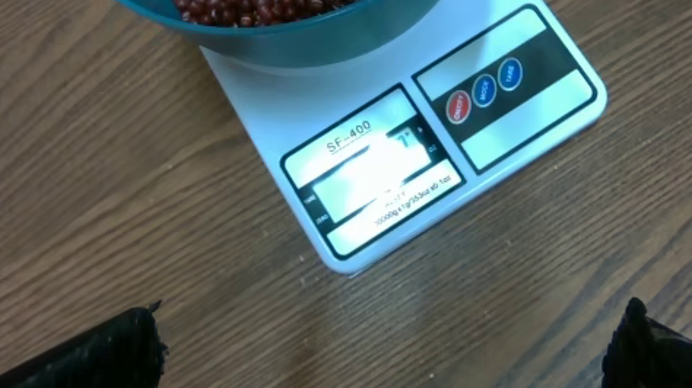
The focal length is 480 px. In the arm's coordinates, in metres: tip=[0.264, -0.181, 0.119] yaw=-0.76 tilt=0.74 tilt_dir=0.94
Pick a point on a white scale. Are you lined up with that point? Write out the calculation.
White scale: at (537, 110)
Going straight down, the gripper lands at: (422, 319)
Offset right in the image: about 0.055 m
Offset up in the image: about 0.092 m
Image right, in the arm's axes = (cos(yaw), sin(yaw)) = (cos(-0.76), sin(-0.76)) = (0.725, -0.689)
Image up, in the arm's axes = (-sin(yaw), cos(yaw)) = (0.689, 0.725)
Move = offset right * image right + offset up * image up = 0.055 * (0.725, -0.689) + 0.092 * (0.689, 0.725) = (0.103, 0.029) m
New position = tip + move = (0.264, -0.181) + (0.103, 0.029) = (0.367, -0.152) m
Length of the move = sqrt(0.103^2 + 0.029^2) = 0.107 m
Lined up (within 0.02 m)? 0.107 >= 0.02, so no
